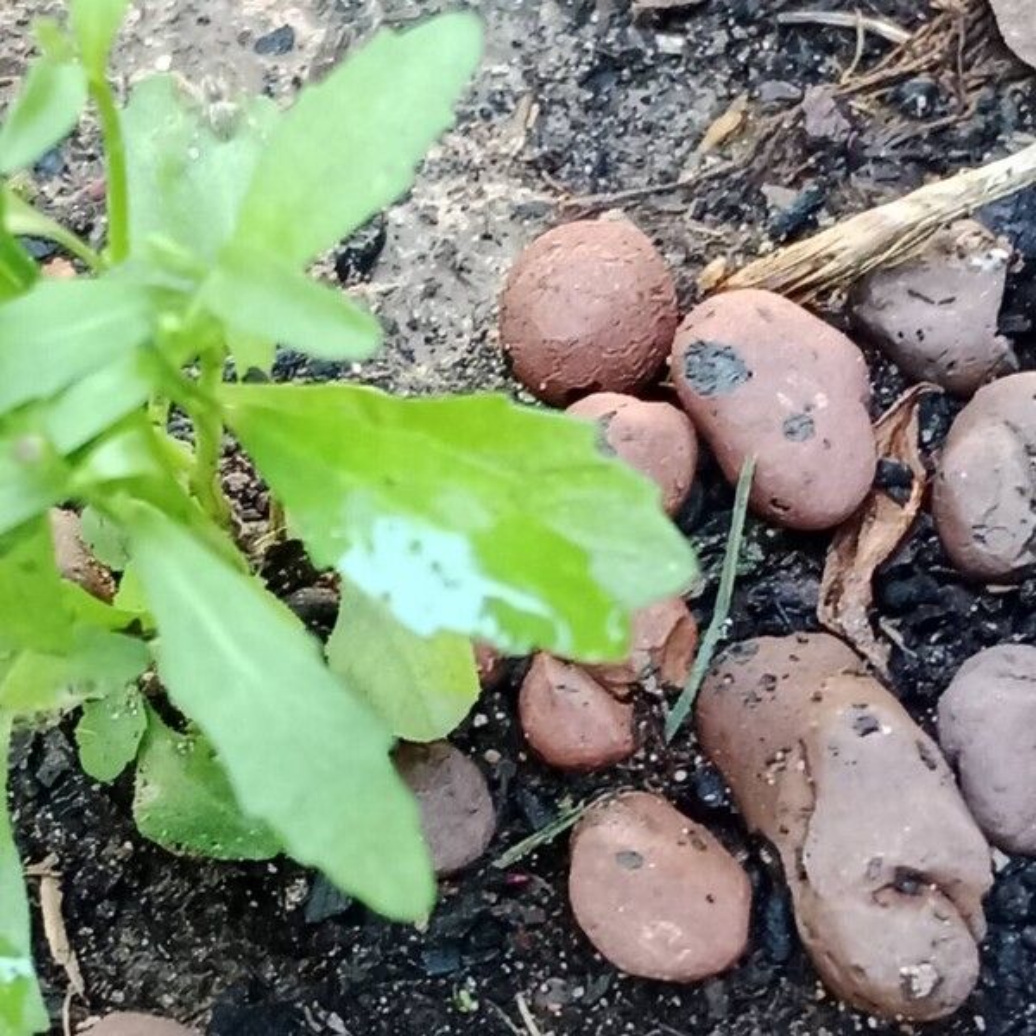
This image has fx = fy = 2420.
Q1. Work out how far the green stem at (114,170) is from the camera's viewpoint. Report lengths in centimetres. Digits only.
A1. 17

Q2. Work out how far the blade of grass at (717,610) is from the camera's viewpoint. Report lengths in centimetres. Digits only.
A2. 21

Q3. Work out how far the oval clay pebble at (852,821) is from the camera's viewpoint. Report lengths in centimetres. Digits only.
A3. 19

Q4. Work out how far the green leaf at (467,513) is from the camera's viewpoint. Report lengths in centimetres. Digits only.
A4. 15

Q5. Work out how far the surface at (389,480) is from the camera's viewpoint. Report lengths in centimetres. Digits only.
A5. 15

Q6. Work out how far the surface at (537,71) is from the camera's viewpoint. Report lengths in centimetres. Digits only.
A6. 23

